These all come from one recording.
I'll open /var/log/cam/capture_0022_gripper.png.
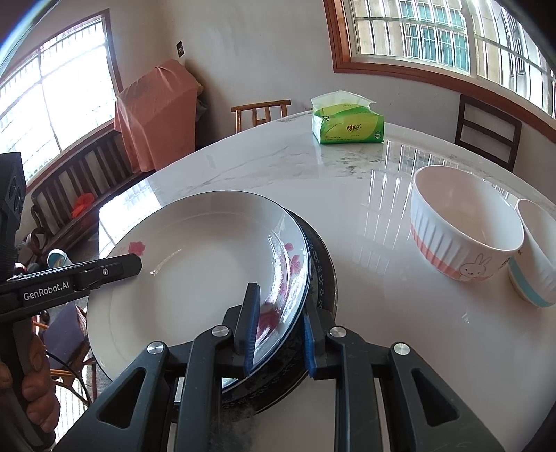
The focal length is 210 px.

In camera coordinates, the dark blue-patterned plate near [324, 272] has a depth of 135 mm.
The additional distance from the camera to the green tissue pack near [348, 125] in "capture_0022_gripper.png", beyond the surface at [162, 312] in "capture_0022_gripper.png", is 197 mm.
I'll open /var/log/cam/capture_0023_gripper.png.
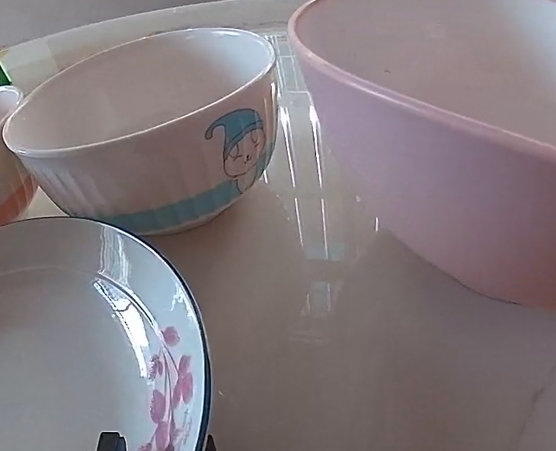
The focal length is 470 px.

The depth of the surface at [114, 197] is 151 mm.
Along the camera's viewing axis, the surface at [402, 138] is 96 mm out.
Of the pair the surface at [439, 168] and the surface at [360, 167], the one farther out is the surface at [360, 167].
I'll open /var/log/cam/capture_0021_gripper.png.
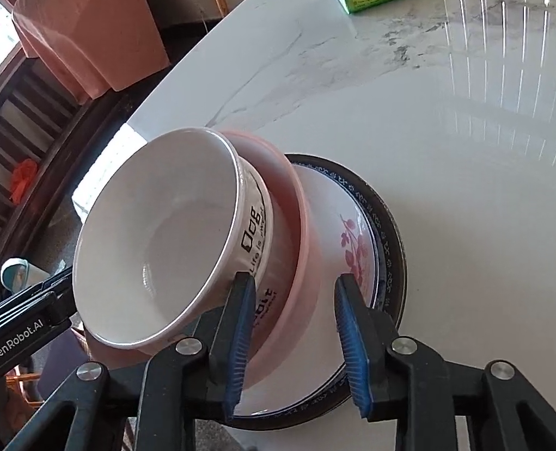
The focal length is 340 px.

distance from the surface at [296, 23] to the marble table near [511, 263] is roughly 389 mm
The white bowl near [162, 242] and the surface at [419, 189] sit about 174 mm from each other.
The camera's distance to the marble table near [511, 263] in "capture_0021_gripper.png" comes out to 173 mm.
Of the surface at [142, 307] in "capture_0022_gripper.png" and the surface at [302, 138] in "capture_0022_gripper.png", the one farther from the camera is the surface at [302, 138] in "capture_0022_gripper.png".
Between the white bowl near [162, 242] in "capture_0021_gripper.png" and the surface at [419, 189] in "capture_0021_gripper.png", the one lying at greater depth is the surface at [419, 189] in "capture_0021_gripper.png".
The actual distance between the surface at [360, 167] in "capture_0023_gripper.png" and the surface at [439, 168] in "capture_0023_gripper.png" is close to 31 mm.
